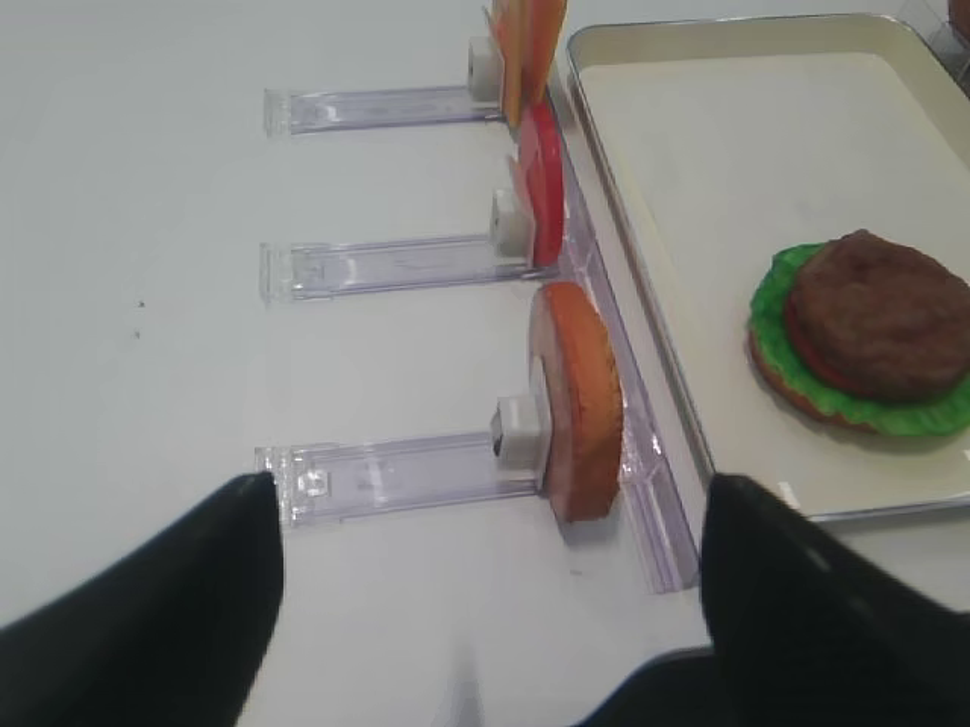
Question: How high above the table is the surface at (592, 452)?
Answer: 79mm.

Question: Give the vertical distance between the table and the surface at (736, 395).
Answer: 0mm.

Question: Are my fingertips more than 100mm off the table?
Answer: Yes.

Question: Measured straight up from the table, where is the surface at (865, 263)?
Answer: 42mm.

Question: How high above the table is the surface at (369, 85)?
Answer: 0mm.

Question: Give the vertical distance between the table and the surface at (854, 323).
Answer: 43mm.

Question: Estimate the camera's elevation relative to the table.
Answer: 315mm.

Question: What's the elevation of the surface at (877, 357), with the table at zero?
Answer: 42mm.

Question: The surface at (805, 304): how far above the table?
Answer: 40mm.

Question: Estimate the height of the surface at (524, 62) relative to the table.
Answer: 47mm.

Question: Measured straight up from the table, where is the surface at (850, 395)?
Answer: 24mm.

